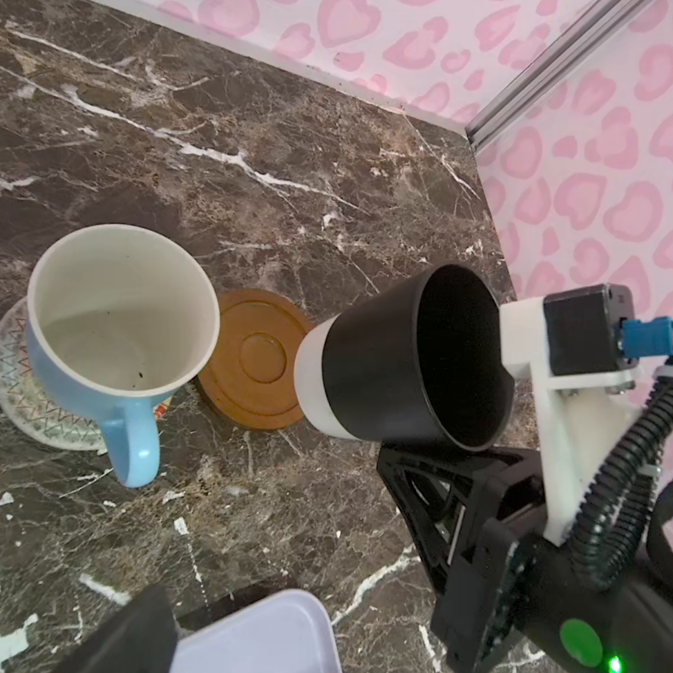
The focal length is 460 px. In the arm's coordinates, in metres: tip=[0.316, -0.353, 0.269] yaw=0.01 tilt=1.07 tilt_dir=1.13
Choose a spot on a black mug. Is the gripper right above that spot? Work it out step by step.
Black mug: at (401, 376)
Where the gripper would land: (115, 599)
Error right in the image ≈ 0.062 m
Error up in the image ≈ 0.086 m
Image right, in the arm's axes = (cos(yaw), sin(yaw)) = (cos(0.01), sin(0.01)) = (1.000, 0.010)
Image up, in the arm's axes = (-sin(yaw), cos(yaw)) = (-0.010, 1.000)
Move = error right × image right + error up × image up = 0.062 × (1.000, 0.010) + 0.086 × (-0.010, 1.000) = (0.061, 0.087) m
Target = tip + move = (0.316, -0.353) + (0.061, 0.087) = (0.377, -0.266) m
Length of the move = √(0.061² + 0.087²) = 0.106 m
Lined up (within 0.02 m)? 0.106 ≥ 0.02, so no
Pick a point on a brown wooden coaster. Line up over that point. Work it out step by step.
Brown wooden coaster: at (262, 324)
Where the gripper would land: (115, 599)
Error right in the image ≈ 0.065 m
Error up in the image ≈ 0.186 m
Image right, in the arm's axes = (cos(yaw), sin(yaw)) = (cos(0.01), sin(0.01)) = (1.000, 0.010)
Image up, in the arm's axes = (-sin(yaw), cos(yaw)) = (-0.010, 1.000)
Move = error right × image right + error up × image up = 0.065 × (1.000, 0.010) + 0.186 × (-0.010, 1.000) = (0.063, 0.187) m
Target = tip + move = (0.316, -0.353) + (0.063, 0.187) = (0.379, -0.166) m
Length of the move = √(0.063² + 0.187²) = 0.197 m
Lined up before the move (within 0.02 m)? 0.197 ≥ 0.02, so no
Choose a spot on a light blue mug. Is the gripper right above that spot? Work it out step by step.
Light blue mug: at (161, 333)
Where the gripper would land: (115, 599)
Error right in the image ≈ -0.015 m (measured in the arm's xy plane; from this camera angle, the point appears right of the landing spot)
Error up in the image ≈ 0.139 m
Image right, in the arm's axes = (cos(yaw), sin(yaw)) = (cos(0.01), sin(0.01)) = (1.000, 0.010)
Image up, in the arm's axes = (-sin(yaw), cos(yaw)) = (-0.010, 1.000)
Move = error right × image right + error up × image up = -0.015 × (1.000, 0.010) + 0.139 × (-0.010, 1.000) = (-0.016, 0.139) m
Target = tip + move = (0.316, -0.353) + (-0.016, 0.139) = (0.300, -0.214) m
Length of the move = √((-0.016)² + 0.139²) = 0.140 m
Lined up (within 0.02 m)? 0.140 ≥ 0.02, so no
